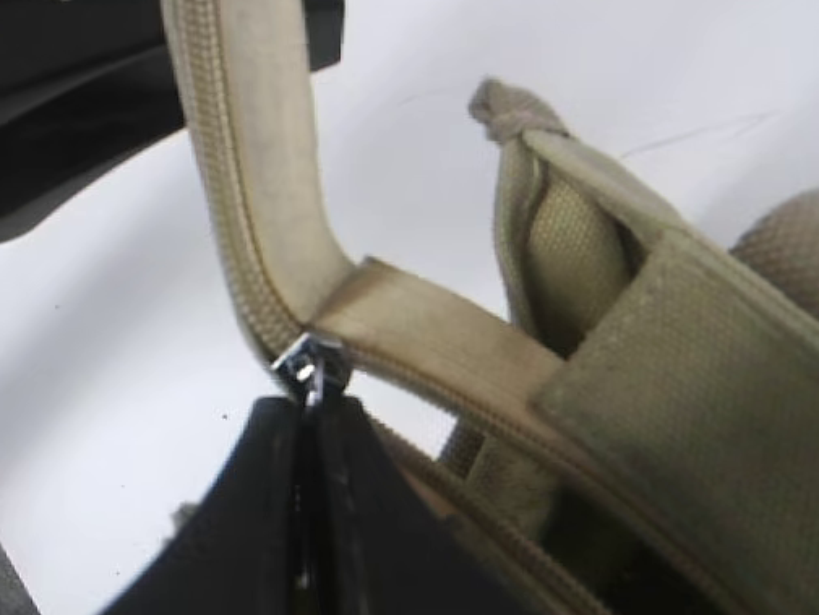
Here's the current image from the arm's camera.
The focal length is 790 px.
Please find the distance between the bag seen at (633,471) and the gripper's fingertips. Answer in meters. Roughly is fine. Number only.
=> 0.05
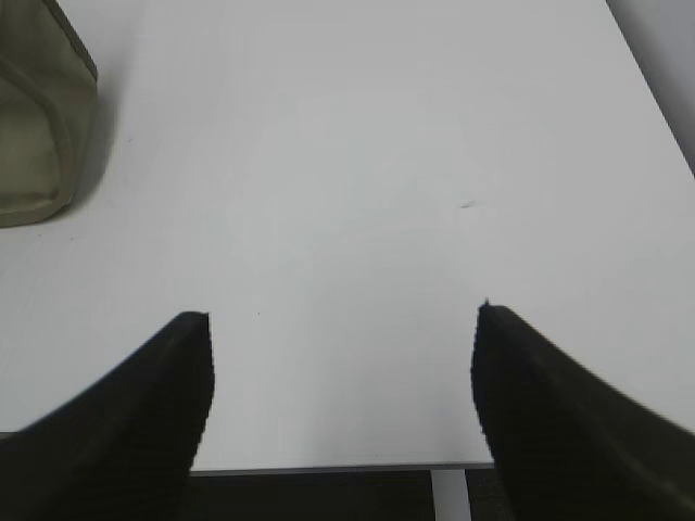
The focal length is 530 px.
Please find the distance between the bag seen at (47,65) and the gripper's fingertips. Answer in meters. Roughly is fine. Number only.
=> 0.39
